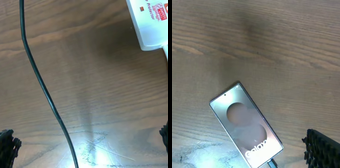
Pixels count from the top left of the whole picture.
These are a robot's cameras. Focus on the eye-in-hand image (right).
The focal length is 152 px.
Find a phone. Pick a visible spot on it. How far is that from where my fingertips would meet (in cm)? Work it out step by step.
Where the fingertips would meet: pixel (236, 137), depth: about 9.5 cm
Phone: pixel (245, 126), depth: about 30.7 cm
Ahead = object depth - fingertip depth = 30.7 - 9.5 = 21.2 cm
Right of the fingertips: about 1.6 cm
Down from the fingertips: about 5.1 cm
Straight-line distance = sqrt(ahead^2 + right^2 + down^2) = sqrt(21.2^2 + 1.6^2 + 5.1^2) = 21.9 cm
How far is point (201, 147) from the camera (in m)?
0.306
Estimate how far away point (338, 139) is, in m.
0.324
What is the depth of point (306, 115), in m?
0.328
